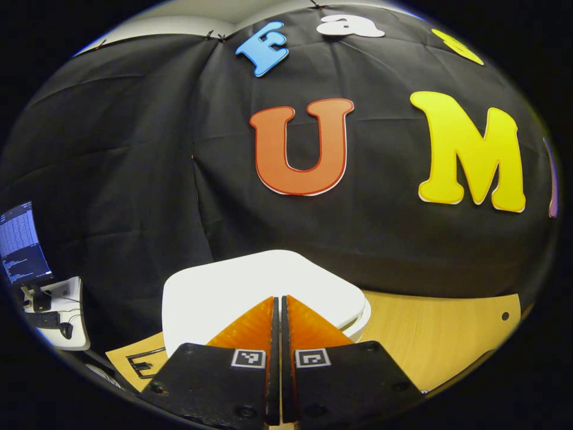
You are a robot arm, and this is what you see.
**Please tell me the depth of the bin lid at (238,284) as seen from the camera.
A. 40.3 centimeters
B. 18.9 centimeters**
B

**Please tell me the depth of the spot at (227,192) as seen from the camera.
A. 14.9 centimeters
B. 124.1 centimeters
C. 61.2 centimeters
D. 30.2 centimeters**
C

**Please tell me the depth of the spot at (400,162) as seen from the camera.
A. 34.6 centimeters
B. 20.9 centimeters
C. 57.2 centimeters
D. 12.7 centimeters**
A

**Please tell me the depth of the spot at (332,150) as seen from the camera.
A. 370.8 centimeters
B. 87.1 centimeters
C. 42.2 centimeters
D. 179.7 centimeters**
C

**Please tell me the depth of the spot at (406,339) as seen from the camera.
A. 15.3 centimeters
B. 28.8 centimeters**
B

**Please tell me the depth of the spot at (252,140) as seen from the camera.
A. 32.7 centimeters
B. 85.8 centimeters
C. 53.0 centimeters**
C

